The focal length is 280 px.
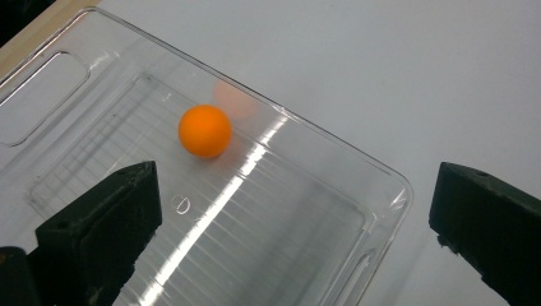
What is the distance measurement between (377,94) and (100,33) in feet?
0.787

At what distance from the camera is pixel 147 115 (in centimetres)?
26.1

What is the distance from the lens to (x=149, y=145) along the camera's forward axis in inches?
9.75

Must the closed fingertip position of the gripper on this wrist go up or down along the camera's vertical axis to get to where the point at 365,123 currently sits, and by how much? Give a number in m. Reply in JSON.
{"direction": "up", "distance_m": 0.033}

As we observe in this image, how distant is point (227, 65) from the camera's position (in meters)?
0.275

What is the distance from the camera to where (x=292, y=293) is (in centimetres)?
19.1

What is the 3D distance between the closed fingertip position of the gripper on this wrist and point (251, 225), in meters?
0.111

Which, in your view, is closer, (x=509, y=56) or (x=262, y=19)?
(x=509, y=56)

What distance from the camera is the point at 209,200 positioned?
22.2 cm

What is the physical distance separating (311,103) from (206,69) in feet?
0.370

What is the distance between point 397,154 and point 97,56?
0.319 m

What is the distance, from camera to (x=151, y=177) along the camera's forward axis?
0.270ft

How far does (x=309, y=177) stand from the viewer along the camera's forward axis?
22.0cm

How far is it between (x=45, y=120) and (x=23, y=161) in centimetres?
4.4

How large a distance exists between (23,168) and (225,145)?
200mm

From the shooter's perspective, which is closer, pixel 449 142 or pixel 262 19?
pixel 449 142

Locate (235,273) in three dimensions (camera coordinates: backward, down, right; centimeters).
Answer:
(-20.0, 8.7, -2.6)

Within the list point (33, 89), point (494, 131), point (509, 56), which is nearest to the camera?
point (494, 131)

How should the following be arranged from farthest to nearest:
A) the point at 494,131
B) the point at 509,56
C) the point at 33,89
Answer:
the point at 33,89, the point at 509,56, the point at 494,131

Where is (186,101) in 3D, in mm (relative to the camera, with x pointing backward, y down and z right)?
(-262, -49, -79)

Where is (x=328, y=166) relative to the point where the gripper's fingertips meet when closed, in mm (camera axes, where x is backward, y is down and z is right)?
(-109, 3, 37)

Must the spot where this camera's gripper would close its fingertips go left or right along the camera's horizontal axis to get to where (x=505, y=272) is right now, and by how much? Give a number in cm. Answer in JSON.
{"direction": "right", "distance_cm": 4.7}

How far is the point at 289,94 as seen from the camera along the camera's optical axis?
0.253 metres

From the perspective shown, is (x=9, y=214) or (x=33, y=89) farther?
(x=33, y=89)

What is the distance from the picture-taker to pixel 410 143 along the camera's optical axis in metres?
0.221

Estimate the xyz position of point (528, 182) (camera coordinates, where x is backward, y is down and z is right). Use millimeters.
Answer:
(-199, 22, 187)

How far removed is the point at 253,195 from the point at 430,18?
0.780ft
